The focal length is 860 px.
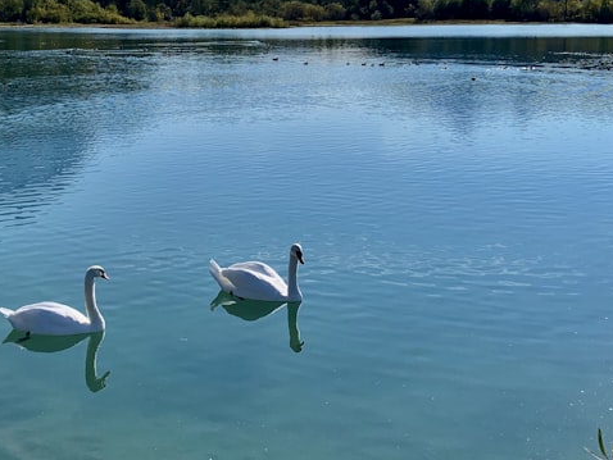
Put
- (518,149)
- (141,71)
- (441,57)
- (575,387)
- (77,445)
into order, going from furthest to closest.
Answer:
(441,57)
(141,71)
(518,149)
(575,387)
(77,445)

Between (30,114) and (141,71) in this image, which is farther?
(141,71)

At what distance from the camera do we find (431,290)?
47.7 ft

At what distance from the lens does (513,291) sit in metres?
14.6

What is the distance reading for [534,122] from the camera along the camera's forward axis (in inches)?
1325

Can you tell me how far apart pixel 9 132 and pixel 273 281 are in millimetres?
19550

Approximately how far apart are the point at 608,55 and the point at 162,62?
121 feet

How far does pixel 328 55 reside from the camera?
76.8m

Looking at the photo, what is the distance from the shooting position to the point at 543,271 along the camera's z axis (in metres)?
15.7

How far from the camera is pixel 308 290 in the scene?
14.5m

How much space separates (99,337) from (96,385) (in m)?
1.50

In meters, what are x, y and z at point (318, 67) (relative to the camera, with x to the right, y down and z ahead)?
(0.87, -11.84, 62.15)

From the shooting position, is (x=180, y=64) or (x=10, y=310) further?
(x=180, y=64)

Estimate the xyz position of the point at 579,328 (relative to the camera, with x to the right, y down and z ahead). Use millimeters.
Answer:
(3912, 1391, 13026)

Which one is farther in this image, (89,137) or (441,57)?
(441,57)

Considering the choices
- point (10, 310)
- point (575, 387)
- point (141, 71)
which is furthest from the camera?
point (141, 71)

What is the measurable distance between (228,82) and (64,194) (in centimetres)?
2978

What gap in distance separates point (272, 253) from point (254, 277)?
110 inches

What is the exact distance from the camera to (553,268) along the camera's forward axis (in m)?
15.8

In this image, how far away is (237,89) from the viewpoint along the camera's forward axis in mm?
46153

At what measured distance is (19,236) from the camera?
17.2m

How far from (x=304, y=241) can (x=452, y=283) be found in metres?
3.50

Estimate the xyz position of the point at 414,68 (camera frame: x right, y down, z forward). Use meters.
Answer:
(7.50, -11.26, 59.93)
